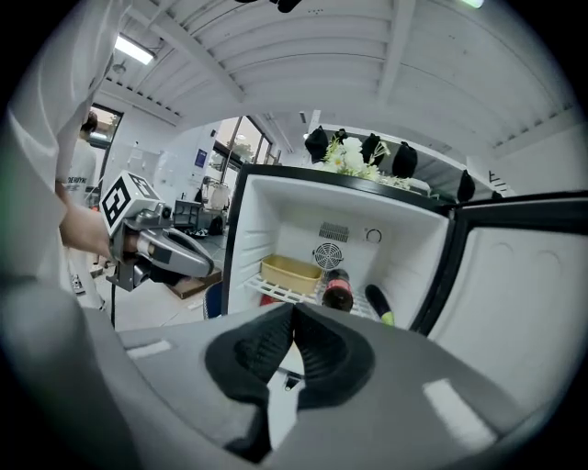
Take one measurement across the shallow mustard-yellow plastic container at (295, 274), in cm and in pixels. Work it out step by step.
Physical span ≈ 14.4 cm
Edges: (261, 264), (316, 282)
Span in pixels = sqrt((316 - 261)^2 + (282 - 264)^2) = 58 px
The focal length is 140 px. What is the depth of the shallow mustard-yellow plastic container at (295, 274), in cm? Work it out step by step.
Distance from the camera = focal length * physical span / span in pixels = 140 * 14.4 / 58 = 34.8 cm
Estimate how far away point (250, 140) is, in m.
4.689
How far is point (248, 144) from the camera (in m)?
4.675
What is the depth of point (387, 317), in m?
0.239
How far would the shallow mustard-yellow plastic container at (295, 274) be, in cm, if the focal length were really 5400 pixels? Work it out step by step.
Distance from the camera = focal length * physical span / span in pixels = 5400 * 14.4 / 58 = 1340.7 cm
